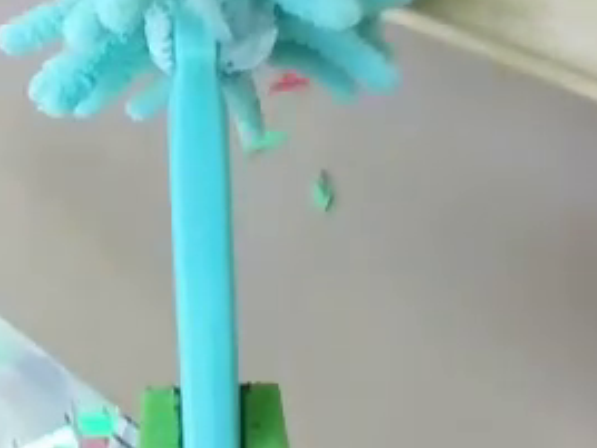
Input: How far apart are the surface at x=163, y=237 and the surface at x=431, y=288 in real space, point to point?
(A) 3 inches
(B) 4 inches
(C) 6 inches
(D) 9 inches
Output: D
Input: Say which is nearer to the lens: the surface at x=168, y=431 or the surface at x=448, y=1.
(A) the surface at x=168, y=431
(B) the surface at x=448, y=1
Output: A
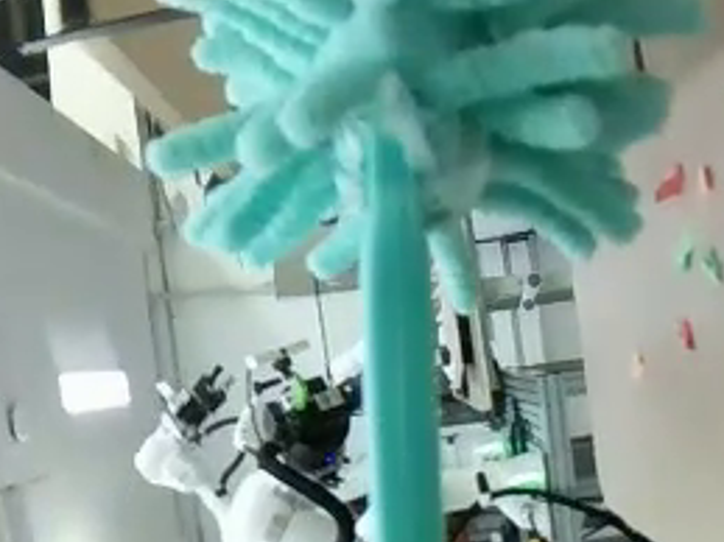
Input: How far apart are the surface at x=403, y=127 and the surface at x=46, y=359 in real space, point to point?
(A) 172 inches
(B) 252 inches
Output: A
Input: Say which is nearer to the lens: the surface at x=124, y=269 or the surface at x=487, y=381.
(A) the surface at x=124, y=269
(B) the surface at x=487, y=381
Output: B
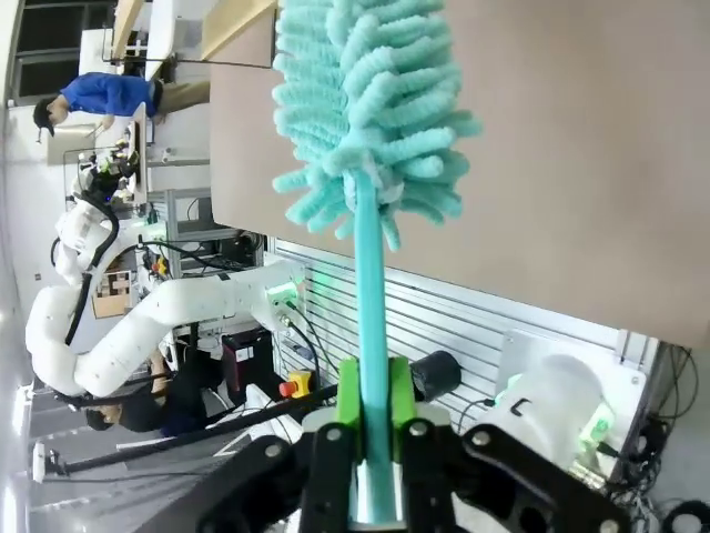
Input: How far apart are the surface at x=616, y=255 and the surface at x=257, y=331 in real space, point to point?
(A) 453 inches
(B) 44 inches
(C) 96 inches
(D) 208 inches
Output: C
Input: Say which is nearer to the lens: the surface at x=89, y=502 or the surface at x=234, y=501.
(A) the surface at x=89, y=502
(B) the surface at x=234, y=501
Output: B
